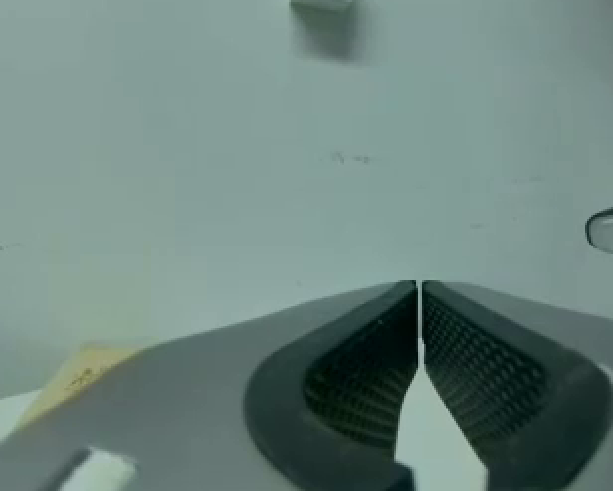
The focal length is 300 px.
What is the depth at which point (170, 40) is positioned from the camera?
0.349 m

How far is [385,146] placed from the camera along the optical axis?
441 mm

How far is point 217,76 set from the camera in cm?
37.4

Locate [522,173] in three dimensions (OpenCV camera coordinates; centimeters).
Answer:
(44.9, -12.9, 51.3)

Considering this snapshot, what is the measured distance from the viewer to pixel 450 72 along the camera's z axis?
1.371 ft

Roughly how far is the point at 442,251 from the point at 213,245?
376 millimetres

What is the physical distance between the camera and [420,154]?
457mm

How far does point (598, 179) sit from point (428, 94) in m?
0.654

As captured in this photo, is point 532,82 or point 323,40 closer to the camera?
point 323,40

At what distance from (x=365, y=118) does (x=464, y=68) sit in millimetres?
226

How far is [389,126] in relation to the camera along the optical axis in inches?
17.04

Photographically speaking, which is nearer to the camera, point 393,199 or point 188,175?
point 188,175

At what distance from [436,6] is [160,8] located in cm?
44.3

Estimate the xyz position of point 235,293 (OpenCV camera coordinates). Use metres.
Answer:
(-0.101, 0.069, 0.472)

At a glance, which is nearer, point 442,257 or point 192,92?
point 192,92

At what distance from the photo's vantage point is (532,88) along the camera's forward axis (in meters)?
0.455

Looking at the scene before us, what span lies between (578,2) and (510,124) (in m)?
0.508

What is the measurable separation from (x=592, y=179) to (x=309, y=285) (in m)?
0.800

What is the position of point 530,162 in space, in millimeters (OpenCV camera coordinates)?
(474, -156, 508)

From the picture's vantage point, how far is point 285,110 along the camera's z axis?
0.401 metres

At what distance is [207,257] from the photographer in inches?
17.71
